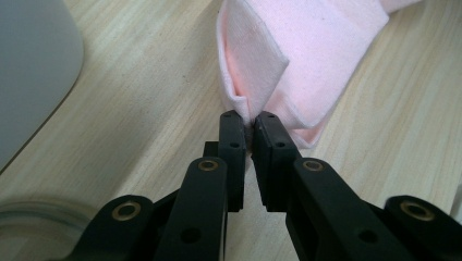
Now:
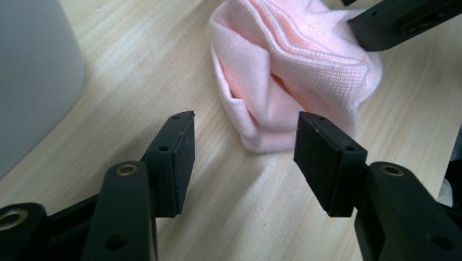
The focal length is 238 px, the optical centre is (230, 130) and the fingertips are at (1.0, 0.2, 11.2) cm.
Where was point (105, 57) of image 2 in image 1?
[103, 34]
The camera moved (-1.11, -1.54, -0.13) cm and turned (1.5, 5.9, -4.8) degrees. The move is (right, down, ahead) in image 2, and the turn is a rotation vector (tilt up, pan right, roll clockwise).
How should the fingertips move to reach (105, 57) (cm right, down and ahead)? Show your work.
In image 1: (103, 34)
Lens distortion: small
With the camera's turn undone = (103, 34) rotated by (-1.5, -5.9, 4.8) degrees = (80, 24)
Parallax in y = 24 - 57 = -33 px
Pixels from centre = 24 - 130 = -106 px
Depth = (focal length × move down - pixels from centre × move ahead) / parallax = (238 × (-1.54) - (-106) × (-0.13)) / (-33) = (-366.52 - 13.78) / (-33) = -380.3 / (-33) = 11.5 cm
Right of the camera = (x - centre x) × depth / focal length = (105 - 230) × 11.5 / 238 = -6.0 cm
Down from the camera = (y - centre y) × depth / focal length = (57 - 130) × 11.5 / 238 = -3.5 cm
Offset = (right, down, depth) - fingertips = (-6.0, -3.5, 11.5) - (1.0, 0.2, 11.2) = (-7.0, -3.7, 0.3) cm
Would the fingertips close on that exact spot? no
